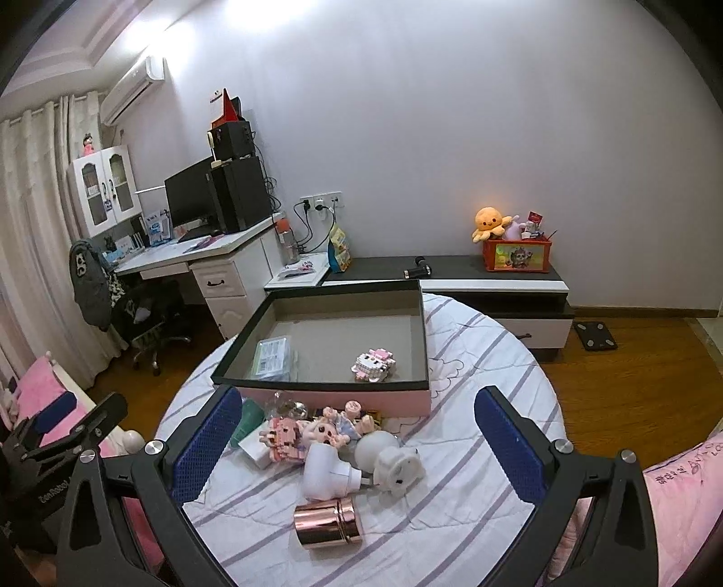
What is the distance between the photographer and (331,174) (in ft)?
4.45

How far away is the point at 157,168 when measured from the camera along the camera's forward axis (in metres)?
1.55

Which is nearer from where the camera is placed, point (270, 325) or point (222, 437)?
point (222, 437)

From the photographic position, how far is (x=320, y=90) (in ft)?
3.62

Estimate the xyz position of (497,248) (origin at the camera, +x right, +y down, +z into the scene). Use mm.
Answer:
(642, -281, 1136)

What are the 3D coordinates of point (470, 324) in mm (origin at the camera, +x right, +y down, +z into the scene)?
(183, 25, 422)

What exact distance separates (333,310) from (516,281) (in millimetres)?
957

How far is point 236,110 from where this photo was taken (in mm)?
1093

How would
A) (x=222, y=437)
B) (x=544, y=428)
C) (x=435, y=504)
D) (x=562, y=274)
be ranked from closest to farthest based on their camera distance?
(x=222, y=437), (x=435, y=504), (x=544, y=428), (x=562, y=274)

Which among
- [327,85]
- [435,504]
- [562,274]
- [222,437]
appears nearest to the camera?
[222,437]

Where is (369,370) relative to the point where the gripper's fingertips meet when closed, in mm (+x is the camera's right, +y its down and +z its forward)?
(15, 39, 213)

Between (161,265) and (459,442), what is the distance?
1.63 meters

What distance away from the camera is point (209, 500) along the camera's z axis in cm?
22.6

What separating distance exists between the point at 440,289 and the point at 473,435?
3.081 feet

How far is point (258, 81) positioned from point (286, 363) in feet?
5.31

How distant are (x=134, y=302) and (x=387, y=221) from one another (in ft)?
5.57

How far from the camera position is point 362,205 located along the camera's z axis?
141.4cm

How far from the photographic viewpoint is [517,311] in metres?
1.09

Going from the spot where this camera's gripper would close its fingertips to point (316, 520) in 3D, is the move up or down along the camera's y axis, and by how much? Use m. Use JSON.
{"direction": "down", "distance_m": 0.137}

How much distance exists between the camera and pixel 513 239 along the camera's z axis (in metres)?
1.09

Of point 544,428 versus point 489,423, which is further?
point 544,428

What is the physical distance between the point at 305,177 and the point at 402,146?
21.72 inches

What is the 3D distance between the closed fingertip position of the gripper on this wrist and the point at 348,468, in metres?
0.15

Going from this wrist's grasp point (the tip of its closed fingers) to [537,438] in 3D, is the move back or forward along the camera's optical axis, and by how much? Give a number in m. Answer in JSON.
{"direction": "back", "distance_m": 0.063}

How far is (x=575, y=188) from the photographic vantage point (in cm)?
101.9

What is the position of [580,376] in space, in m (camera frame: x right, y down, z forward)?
(1.108, 0.330, 1.016)

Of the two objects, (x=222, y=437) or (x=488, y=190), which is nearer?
(x=222, y=437)
